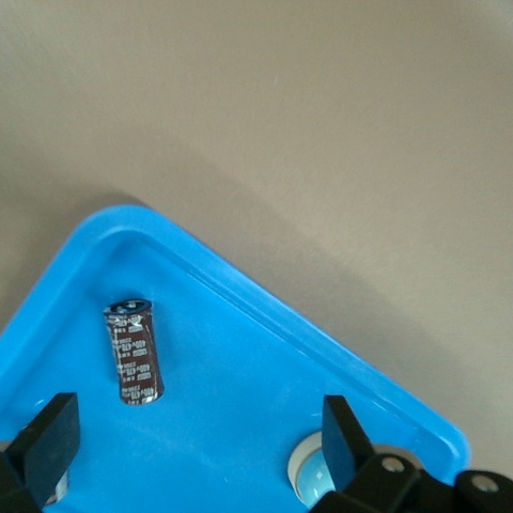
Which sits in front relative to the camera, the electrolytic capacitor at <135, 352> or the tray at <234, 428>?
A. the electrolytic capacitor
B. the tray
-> A
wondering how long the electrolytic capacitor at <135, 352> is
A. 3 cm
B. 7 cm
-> B
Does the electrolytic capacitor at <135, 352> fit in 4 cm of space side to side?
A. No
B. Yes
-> B
